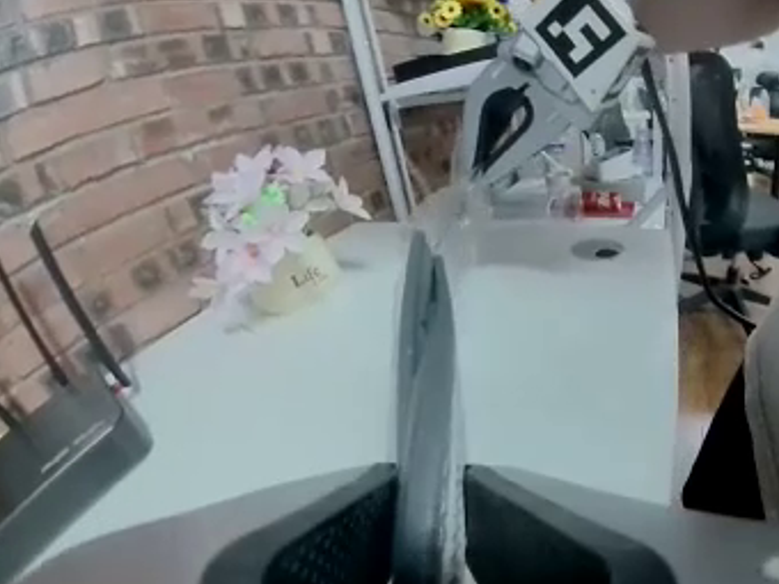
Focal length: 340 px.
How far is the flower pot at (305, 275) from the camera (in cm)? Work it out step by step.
Real span ≈ 11.4 cm
Edge pixels: (268, 312), (330, 250)
Span in pixels = √((330 − 268)² + (312 − 250)²) = 88 px
Depth = focal length × real span ÷ span in pixels = 340 × 11.4 ÷ 88 = 44.0 cm
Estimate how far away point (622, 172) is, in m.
0.949
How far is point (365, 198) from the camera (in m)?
0.765
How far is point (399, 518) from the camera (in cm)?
9.3
